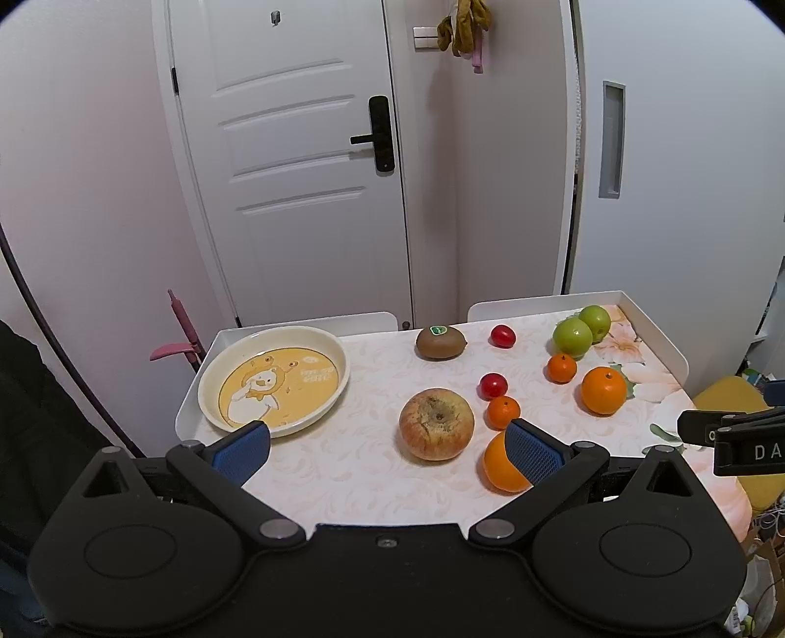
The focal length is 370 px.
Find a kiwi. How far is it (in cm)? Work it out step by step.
Pixel: (437, 342)
Edge pixels: (416, 343), (466, 343)
Apparent span = 466 - 416 = 50 px
Actual span ≈ 6.4 cm
Distance = focal length * actual span / apparent span = 370 * 6.4 / 50 = 47.4 cm
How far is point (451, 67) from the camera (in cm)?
90.7
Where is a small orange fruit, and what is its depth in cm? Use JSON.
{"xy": [603, 388], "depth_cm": 34.9}
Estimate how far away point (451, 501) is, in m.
0.31
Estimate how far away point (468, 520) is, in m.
0.29
